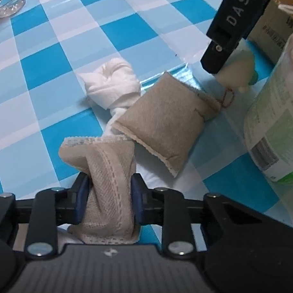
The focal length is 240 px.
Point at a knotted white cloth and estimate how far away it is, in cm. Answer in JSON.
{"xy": [111, 84], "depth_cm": 20.2}
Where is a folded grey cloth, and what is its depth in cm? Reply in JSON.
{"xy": [109, 185], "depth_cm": 12.6}
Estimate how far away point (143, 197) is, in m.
0.10
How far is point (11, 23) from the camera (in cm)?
31.8
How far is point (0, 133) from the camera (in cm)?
22.8
